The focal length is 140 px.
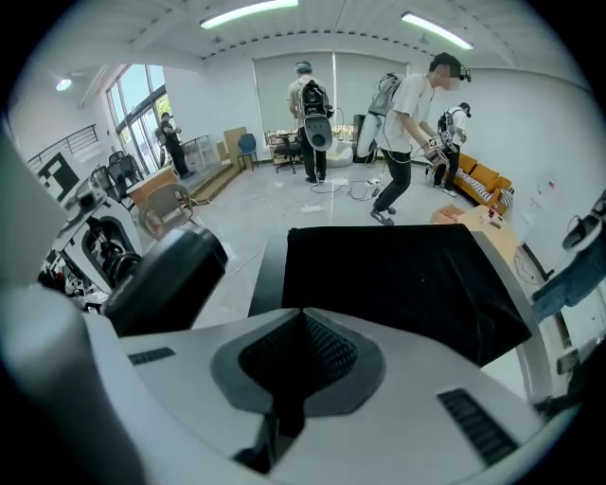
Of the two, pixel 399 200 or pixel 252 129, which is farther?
pixel 252 129

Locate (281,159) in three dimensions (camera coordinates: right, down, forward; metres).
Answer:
(-0.496, -1.821, 3.023)

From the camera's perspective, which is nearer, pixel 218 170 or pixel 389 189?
pixel 389 189

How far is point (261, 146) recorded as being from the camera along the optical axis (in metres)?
3.191

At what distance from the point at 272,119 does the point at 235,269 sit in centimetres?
351.4

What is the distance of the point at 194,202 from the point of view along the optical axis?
2.040 meters

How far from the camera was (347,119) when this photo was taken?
270.3 cm

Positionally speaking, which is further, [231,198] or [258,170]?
[258,170]

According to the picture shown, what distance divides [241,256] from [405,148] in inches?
67.82

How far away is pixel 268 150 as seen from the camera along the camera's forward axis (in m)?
3.269

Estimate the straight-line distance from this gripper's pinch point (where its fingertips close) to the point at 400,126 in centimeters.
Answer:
143.3

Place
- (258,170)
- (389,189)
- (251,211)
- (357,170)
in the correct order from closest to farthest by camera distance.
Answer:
(389,189) → (251,211) → (357,170) → (258,170)

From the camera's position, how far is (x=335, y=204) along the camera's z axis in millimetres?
1718

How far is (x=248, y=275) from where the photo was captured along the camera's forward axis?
109.5 cm

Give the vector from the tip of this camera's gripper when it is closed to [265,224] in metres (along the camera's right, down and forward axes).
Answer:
(-0.407, -0.203, 1.426)

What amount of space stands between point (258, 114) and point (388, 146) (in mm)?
3263

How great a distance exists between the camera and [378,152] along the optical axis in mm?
2869

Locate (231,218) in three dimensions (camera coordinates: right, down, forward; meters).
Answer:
(-0.916, -0.259, 1.701)

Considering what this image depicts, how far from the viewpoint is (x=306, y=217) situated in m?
1.568

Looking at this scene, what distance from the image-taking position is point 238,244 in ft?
4.443

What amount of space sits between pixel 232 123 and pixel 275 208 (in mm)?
2978

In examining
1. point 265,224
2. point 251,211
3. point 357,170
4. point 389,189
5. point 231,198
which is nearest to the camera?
point 389,189

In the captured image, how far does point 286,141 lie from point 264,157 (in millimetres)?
980

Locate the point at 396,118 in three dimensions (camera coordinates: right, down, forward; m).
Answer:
(0.738, -0.950, 0.808)

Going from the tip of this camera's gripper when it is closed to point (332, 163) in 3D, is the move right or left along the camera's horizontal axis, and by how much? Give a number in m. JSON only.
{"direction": "right", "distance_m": 0.612}

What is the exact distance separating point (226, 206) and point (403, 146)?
223.2 cm
